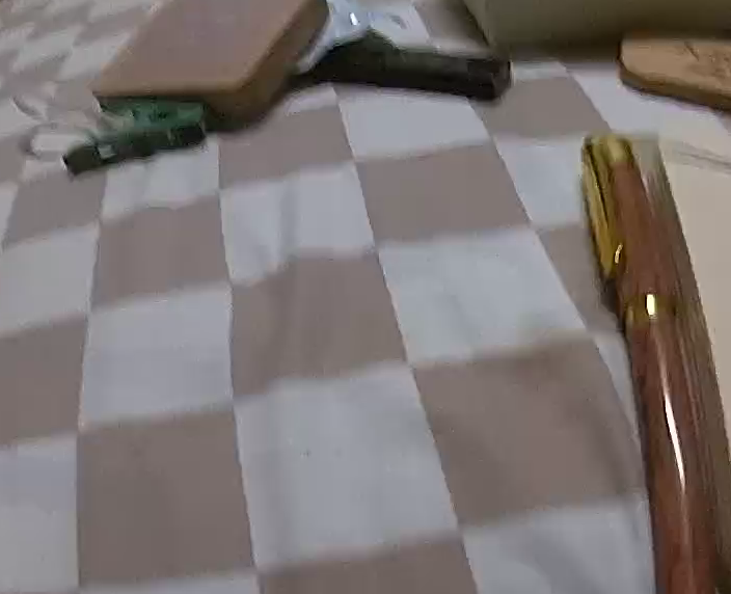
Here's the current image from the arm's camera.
In camera coordinates, point x=645, y=210 has a depth of 14.0 cm.
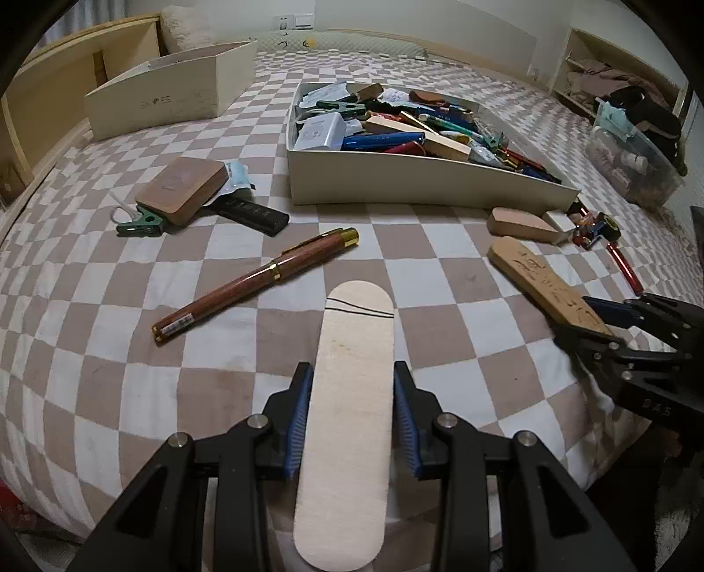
In camera coordinates, point x=383, y=97 has a depth of 30.5 cm.
